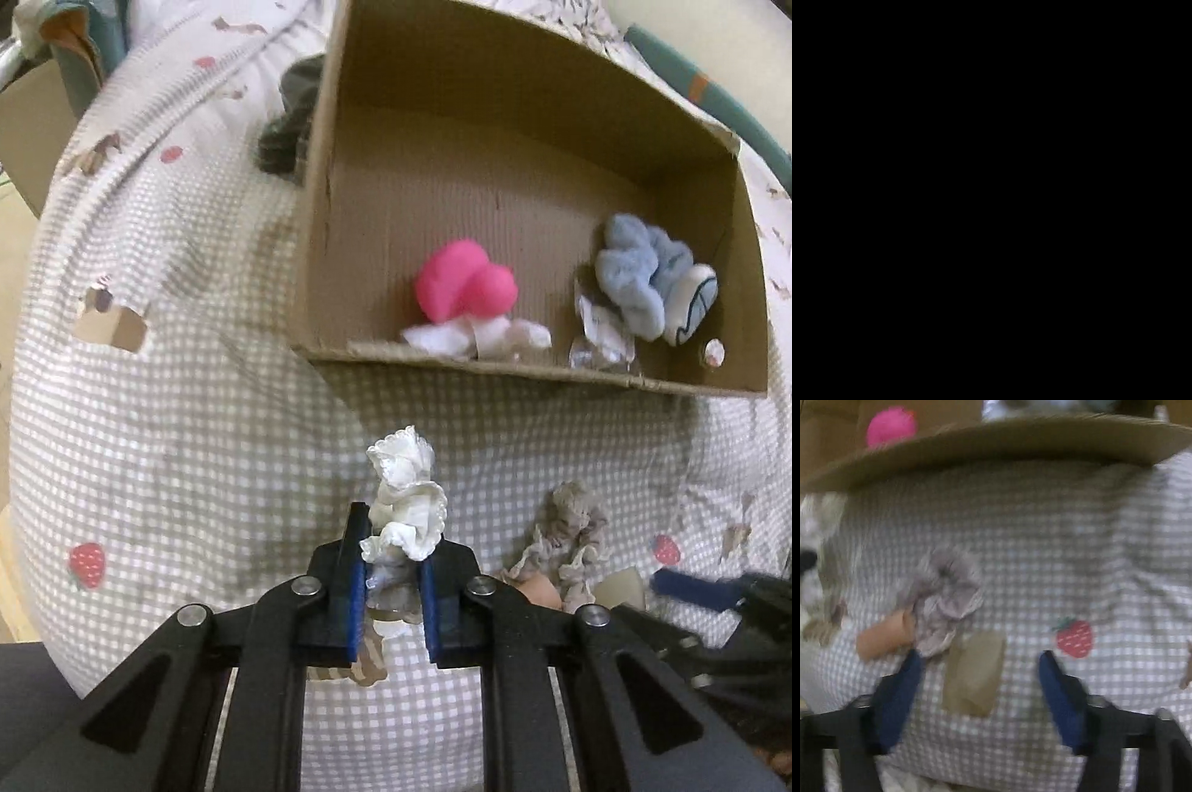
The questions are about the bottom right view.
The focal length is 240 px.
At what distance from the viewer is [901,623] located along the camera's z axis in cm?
13.5

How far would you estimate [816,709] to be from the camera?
0.151m

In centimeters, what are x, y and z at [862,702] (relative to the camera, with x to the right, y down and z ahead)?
(-4.7, 3.9, 7.0)

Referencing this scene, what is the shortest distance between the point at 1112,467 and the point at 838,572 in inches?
8.32

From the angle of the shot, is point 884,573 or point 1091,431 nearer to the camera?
point 1091,431

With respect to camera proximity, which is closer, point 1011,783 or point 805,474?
point 1011,783

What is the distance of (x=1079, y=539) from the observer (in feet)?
0.384

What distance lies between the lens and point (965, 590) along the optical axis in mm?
134

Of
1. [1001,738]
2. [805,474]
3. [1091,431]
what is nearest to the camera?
[1091,431]

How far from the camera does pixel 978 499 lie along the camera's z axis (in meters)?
0.132

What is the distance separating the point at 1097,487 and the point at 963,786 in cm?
19.7

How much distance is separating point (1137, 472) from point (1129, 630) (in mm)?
87

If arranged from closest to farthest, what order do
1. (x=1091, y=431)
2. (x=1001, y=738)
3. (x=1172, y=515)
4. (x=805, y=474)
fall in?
1. (x=1091, y=431)
2. (x=1172, y=515)
3. (x=1001, y=738)
4. (x=805, y=474)

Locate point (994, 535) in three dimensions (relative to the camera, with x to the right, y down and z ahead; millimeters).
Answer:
(-1, -34, 132)

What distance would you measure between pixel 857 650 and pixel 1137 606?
0.176 metres

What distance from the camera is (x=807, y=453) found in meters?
0.135

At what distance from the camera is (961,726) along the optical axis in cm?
12.1

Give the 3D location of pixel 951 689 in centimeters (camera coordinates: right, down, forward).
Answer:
(-2.5, 5.3, 12.7)

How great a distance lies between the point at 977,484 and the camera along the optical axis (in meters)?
0.130

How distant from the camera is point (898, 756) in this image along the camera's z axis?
13.0 cm

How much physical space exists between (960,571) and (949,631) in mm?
35

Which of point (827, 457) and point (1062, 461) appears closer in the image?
point (1062, 461)

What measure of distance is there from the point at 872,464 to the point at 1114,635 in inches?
5.95
